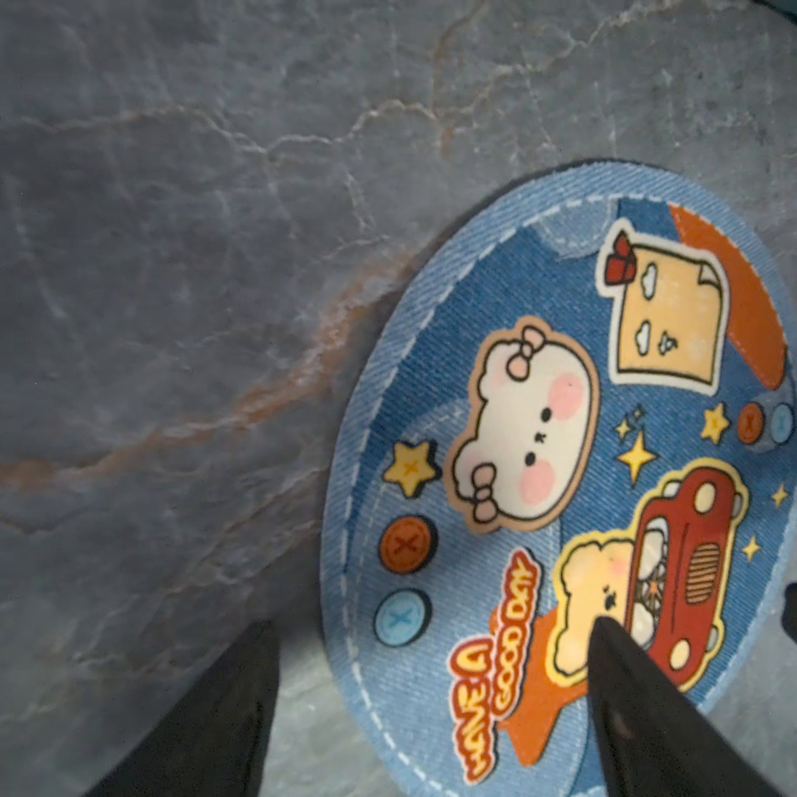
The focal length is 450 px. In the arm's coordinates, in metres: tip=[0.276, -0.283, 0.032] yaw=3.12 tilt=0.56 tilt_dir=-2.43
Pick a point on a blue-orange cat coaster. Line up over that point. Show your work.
Blue-orange cat coaster: at (565, 477)
Spot straight below the gripper: (397, 611)
Offset right in the picture ≈ 0.047 m
Offset up in the picture ≈ 0.026 m
Picture right, in the arm's axes = (cos(yaw), sin(yaw)) = (cos(3.12), sin(3.12)) = (-1.000, 0.022)
Picture up, in the arm's axes = (-sin(yaw), cos(yaw)) = (-0.022, -1.000)
Move = offset right × picture right + offset up × picture up = 0.047 × (-1.000, 0.022) + 0.026 × (-0.022, -1.000) = (-0.048, -0.025) m
Target = tip + move = (0.276, -0.283) + (-0.048, -0.025) = (0.228, -0.308) m
Length of the move = √((-0.048)² + (-0.025)²) = 0.054 m
Lined up before moving (within 0.02 m)? 0.054 ≥ 0.02, so no
